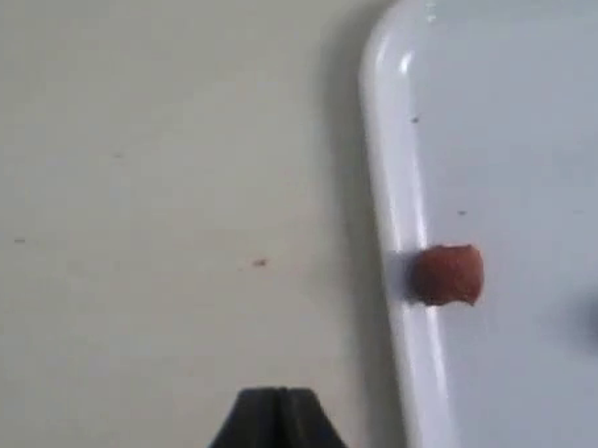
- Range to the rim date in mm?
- 229 millimetres.
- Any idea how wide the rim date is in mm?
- 29 millimetres.
